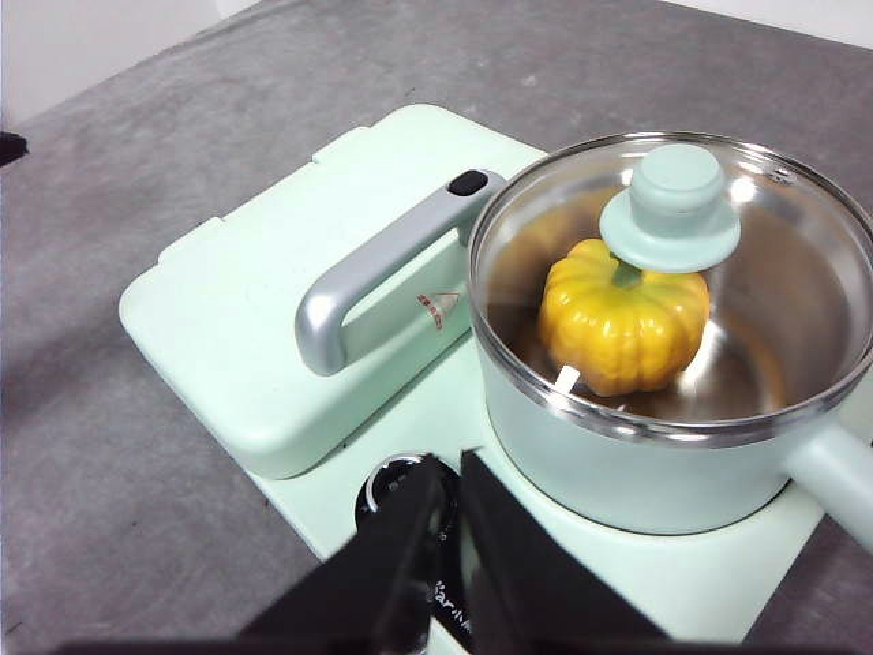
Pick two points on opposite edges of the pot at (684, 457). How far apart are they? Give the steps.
Actual span ≈ 17.2 cm
Opposite edges: (578, 514), (607, 138)
Apparent span = √((607 − 578)² + (514 − 138)²) = 377 px
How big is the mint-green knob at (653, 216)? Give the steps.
Actual span ≈ 4.4 cm
Opposite edges: (601, 234), (723, 194)
Apparent span = √((723 − 601)² + (234 − 194)²) = 128 px
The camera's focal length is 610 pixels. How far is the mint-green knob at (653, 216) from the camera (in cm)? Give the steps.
Distance = focal length × actual span ÷ apparent span = 610 × 4.4 ÷ 128 = 21.0 cm
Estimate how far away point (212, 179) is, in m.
0.585
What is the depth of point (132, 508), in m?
0.371
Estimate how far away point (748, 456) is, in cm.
21.0
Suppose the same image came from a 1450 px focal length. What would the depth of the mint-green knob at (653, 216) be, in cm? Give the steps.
Distance = focal length × actual span ÷ apparent span = 1450 × 4.4 ÷ 128 = 49.8 cm
